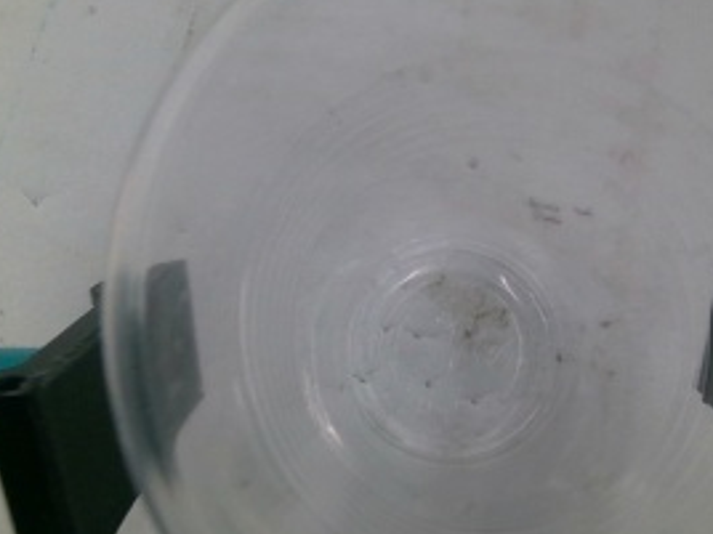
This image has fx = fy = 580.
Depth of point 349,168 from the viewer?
about 14.5 cm
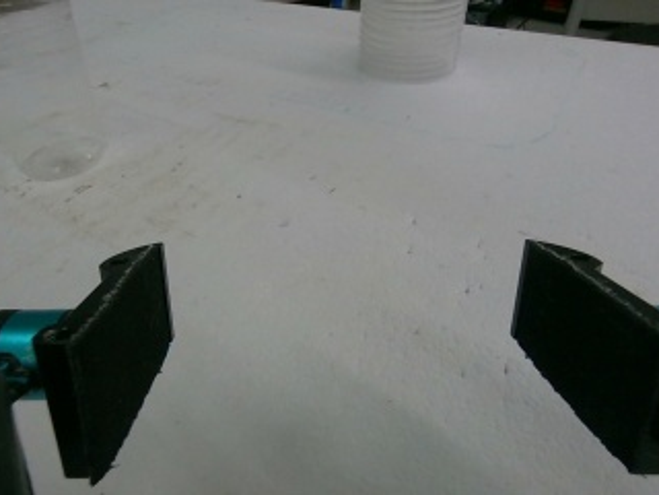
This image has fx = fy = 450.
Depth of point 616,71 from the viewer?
about 31.5 cm
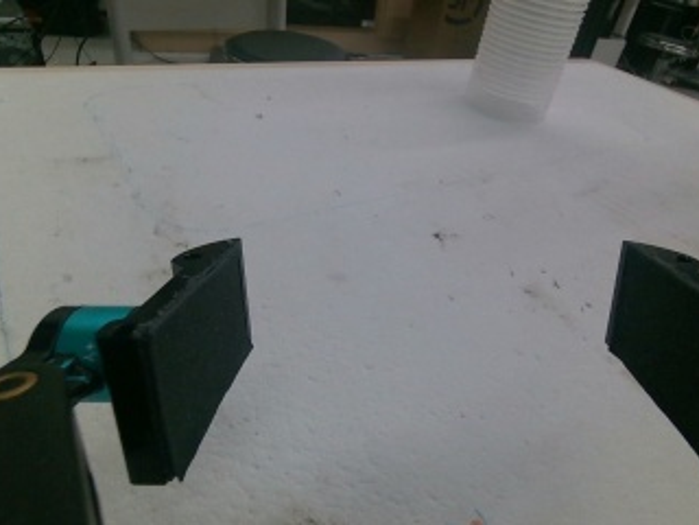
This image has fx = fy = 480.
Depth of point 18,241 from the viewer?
about 19.0 cm
